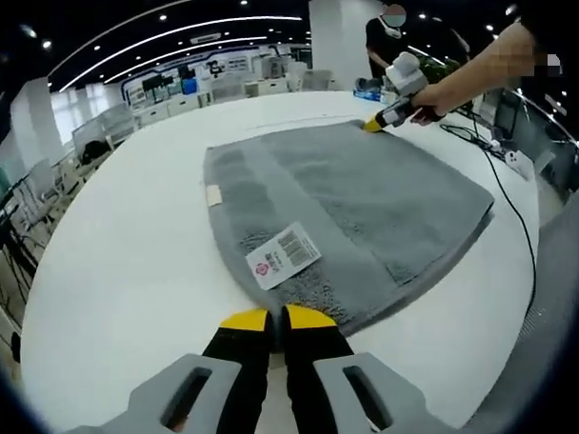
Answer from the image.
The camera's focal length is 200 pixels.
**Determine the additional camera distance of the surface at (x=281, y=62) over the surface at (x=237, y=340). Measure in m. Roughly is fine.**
2.7 m

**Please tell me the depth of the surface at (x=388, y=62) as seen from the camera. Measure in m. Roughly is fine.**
1.1 m

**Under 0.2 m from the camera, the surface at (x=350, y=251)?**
yes

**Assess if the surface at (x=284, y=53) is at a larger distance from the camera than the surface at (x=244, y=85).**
yes

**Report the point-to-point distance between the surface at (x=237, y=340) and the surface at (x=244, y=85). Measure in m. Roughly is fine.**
2.8 m

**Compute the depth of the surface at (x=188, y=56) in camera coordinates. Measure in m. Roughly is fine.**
4.0 m

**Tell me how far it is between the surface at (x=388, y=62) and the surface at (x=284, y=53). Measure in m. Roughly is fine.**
5.5 m

